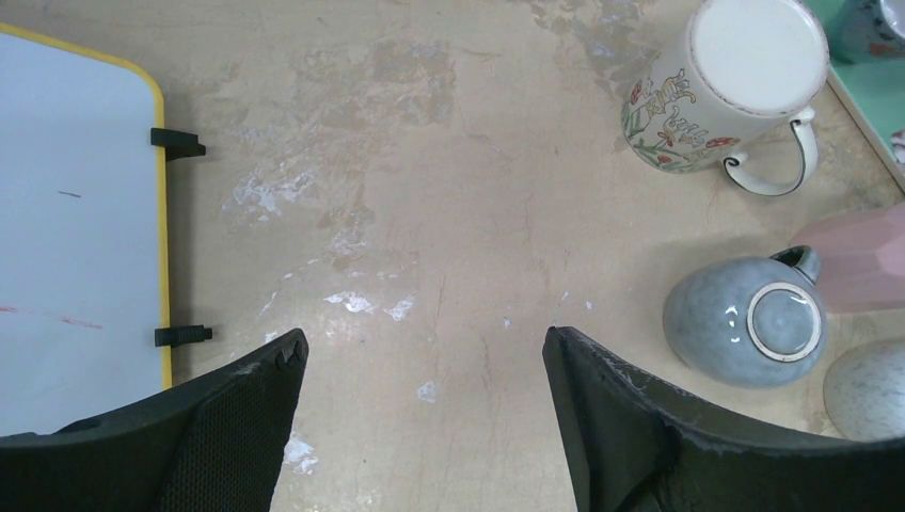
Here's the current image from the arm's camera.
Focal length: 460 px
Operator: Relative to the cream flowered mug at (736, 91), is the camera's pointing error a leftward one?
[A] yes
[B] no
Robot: [A] yes
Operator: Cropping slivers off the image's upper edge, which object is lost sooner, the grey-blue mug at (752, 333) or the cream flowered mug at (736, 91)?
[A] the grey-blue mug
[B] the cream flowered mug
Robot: [B] the cream flowered mug
